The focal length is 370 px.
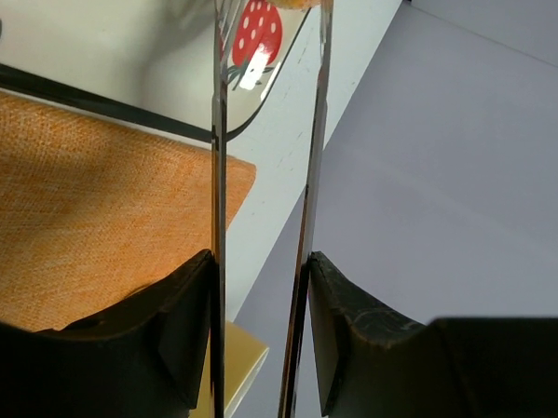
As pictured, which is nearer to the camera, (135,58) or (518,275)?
(135,58)

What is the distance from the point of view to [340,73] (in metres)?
0.46

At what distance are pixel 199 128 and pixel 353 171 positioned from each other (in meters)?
0.45

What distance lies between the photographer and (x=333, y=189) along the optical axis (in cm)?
64.7

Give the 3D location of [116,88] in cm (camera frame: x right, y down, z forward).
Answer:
(-6.8, -5.1, 15.3)

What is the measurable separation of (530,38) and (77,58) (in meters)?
0.63

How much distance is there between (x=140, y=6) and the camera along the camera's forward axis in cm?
14.4

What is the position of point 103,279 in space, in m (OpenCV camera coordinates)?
(-0.105, 0.042, 0.215)

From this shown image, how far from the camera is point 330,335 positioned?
3.71 inches

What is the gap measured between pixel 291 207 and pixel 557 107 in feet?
1.43

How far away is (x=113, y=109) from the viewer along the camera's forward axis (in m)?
0.15

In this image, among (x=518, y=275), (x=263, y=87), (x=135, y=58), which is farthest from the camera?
(x=518, y=275)

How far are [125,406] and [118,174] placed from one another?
122 mm

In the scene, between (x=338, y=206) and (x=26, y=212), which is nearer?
(x=26, y=212)

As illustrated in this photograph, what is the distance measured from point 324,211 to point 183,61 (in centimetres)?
49.4

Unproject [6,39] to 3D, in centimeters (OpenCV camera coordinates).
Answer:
(-8.1, -5.0, 10.7)

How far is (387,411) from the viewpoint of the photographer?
2.19 inches

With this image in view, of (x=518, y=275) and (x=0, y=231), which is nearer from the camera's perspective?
(x=0, y=231)

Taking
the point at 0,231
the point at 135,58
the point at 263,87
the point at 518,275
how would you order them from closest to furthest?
the point at 0,231 → the point at 135,58 → the point at 263,87 → the point at 518,275

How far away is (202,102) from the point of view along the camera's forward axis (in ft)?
0.71

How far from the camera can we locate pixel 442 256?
61.4cm

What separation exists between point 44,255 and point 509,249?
2.095 feet

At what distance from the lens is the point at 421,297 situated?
2.051ft
